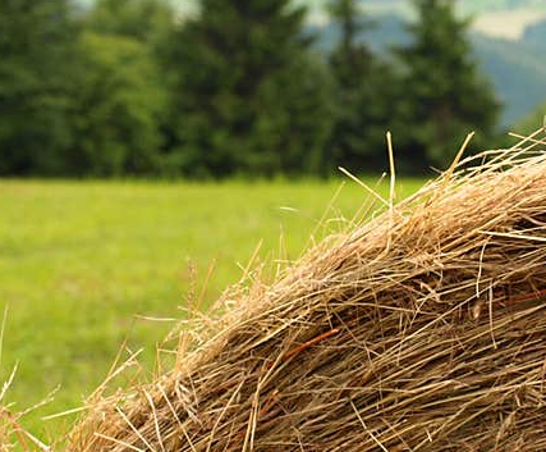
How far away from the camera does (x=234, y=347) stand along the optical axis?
3.25 m

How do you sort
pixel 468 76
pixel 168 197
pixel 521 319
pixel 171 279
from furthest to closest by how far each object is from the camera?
pixel 468 76
pixel 168 197
pixel 171 279
pixel 521 319

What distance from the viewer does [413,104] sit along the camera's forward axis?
169ft

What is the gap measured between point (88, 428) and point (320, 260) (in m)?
0.84

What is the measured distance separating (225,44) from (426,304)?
161 feet

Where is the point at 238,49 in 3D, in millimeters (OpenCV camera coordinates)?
(-1439, -7360, 51100)

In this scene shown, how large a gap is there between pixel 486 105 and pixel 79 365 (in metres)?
43.8

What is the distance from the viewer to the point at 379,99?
174 ft

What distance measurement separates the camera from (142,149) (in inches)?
2242

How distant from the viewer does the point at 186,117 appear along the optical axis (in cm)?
5158

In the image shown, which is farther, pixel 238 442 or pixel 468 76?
pixel 468 76

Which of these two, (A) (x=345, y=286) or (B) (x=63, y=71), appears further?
(B) (x=63, y=71)

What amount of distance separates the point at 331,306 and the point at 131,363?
0.78 meters

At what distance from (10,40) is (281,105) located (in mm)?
11089

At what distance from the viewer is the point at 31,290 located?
41.0 ft

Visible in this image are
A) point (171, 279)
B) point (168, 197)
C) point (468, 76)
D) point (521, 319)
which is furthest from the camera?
point (468, 76)

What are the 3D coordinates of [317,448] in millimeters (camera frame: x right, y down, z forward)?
(117, 581, 3217)

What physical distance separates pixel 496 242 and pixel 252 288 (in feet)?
2.19

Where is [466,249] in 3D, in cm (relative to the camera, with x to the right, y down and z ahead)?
(48, 6, 302)

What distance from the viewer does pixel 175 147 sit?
5853cm

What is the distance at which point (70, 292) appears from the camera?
40.3 ft

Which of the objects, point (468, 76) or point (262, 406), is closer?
point (262, 406)

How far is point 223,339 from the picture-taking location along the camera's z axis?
10.7 ft
